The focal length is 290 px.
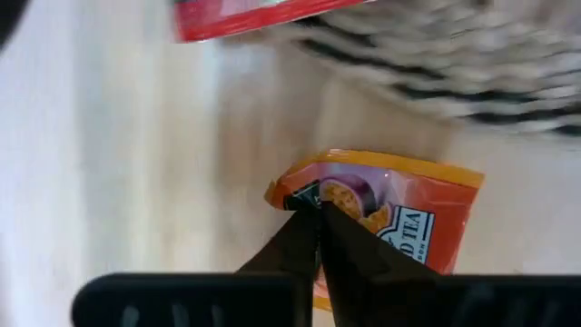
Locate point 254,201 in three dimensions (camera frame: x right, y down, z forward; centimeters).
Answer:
(-1.4, 1.2, 10.7)

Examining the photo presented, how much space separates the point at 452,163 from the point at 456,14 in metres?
0.042

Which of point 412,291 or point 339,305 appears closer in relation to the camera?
point 412,291

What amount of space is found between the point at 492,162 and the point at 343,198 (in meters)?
0.047

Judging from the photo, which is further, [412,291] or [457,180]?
[457,180]

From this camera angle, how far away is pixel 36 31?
0.307ft

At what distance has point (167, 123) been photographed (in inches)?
3.93

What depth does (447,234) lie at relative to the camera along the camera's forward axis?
9.4 cm

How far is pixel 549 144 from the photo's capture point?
0.087 m

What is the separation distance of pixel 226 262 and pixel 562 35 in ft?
0.418

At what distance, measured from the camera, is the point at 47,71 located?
0.098 m

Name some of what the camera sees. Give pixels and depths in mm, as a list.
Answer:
- orange tea sachet [381, 218]: 95 mm

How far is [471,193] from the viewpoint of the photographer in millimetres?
90

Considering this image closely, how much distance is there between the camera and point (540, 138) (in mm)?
87

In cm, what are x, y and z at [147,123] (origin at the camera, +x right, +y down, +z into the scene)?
(-5.0, -1.5, 10.1)

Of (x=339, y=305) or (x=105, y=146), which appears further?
(x=105, y=146)

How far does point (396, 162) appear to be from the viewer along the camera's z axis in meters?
0.091

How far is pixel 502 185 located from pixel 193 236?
111mm
